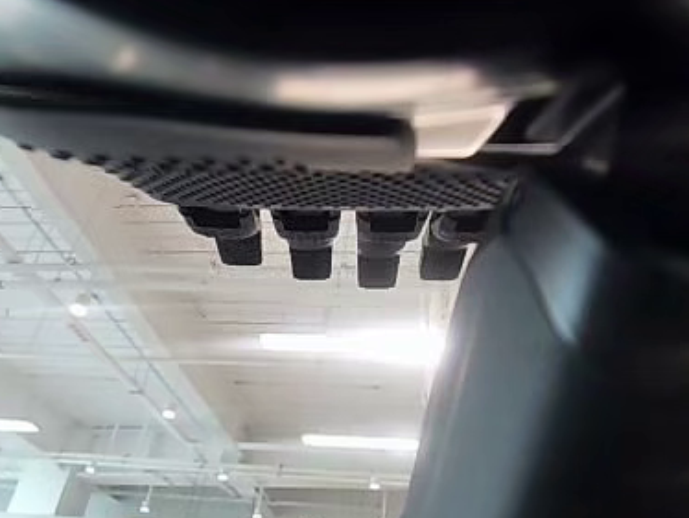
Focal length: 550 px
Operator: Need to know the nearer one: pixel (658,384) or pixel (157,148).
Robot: pixel (658,384)
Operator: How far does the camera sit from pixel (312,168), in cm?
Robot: 6.5 cm
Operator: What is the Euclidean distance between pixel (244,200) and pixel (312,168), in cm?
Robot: 2.1 cm
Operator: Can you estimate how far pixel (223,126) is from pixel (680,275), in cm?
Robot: 4.3 cm
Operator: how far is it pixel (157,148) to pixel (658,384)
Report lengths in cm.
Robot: 5.4 cm
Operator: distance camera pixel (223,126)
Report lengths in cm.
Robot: 5.7 cm
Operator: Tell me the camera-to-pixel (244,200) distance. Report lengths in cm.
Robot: 8.2 cm
